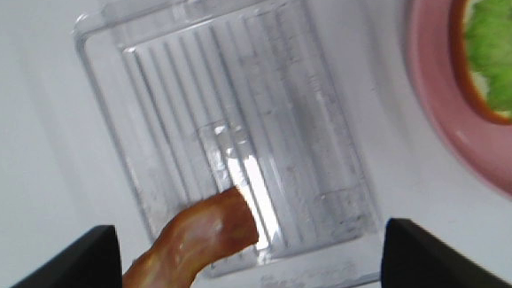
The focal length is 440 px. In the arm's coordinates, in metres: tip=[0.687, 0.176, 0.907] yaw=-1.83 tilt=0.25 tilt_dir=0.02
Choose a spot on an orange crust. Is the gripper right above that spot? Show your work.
Orange crust: at (461, 66)
Going straight down, the gripper lands at: (260, 152)
Gap right in the picture ≈ 0.119 m
Gap up in the picture ≈ 0.058 m
Picture right, in the arm's axes = (cos(yaw), sin(yaw)) = (cos(-1.83), sin(-1.83)) = (-0.256, -0.967)
Picture up, in the arm's axes = (-sin(yaw), cos(yaw)) = (0.967, -0.256)
Move = gap right * picture right + gap up * picture up = 0.119 * (-0.256, -0.967) + 0.058 * (0.967, -0.256) = (0.026, -0.130) m
Target = tip + move = (0.687, 0.176) + (0.026, -0.130) = (0.713, 0.046) m
Distance to move = sqrt(0.026^2 + (-0.130)^2) = 0.133 m
Lined up (within 0.02 m)? 0.133 >= 0.02, so no
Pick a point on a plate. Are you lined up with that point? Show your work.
Plate: at (496, 151)
Going straight down, the gripper lands at: (260, 152)
Gap right in the picture ≈ 0.150 m
Gap up in the picture ≈ 0.006 m
Picture right, in the arm's axes = (cos(yaw), sin(yaw)) = (cos(-1.83), sin(-1.83)) = (-0.256, -0.967)
Picture up, in the arm's axes = (-sin(yaw), cos(yaw)) = (0.967, -0.256)
Move = gap right * picture right + gap up * picture up = 0.150 * (-0.256, -0.967) + 0.006 * (0.967, -0.256) = (-0.033, -0.147) m
Target = tip + move = (0.687, 0.176) + (-0.033, -0.147) = (0.654, 0.029) m
Distance to move = sqrt((-0.033)^2 + (-0.147)^2) = 0.151 m
Lined up (within 0.02 m)? 0.151 >= 0.02, so no
